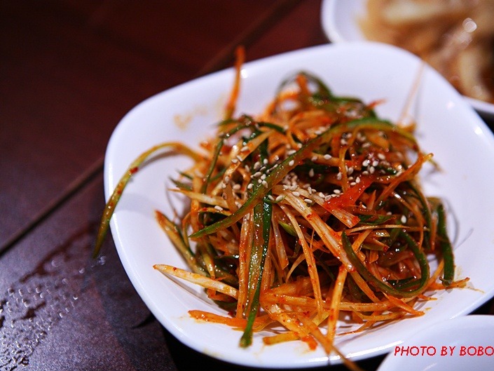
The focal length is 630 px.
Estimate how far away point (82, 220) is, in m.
0.230
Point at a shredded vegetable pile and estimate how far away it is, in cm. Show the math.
Location: (306, 218)
Opposite edges: (118, 184), (449, 243)
Size in the image = sqrt((449 - 118)^2 + (243 - 184)^2) = 336 px
Real size: about 10.3 cm
Depth = focal length * real size / size in the image = 630 * 10.3 / 336 = 19.3 cm
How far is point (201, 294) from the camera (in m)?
0.192
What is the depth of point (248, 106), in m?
0.244
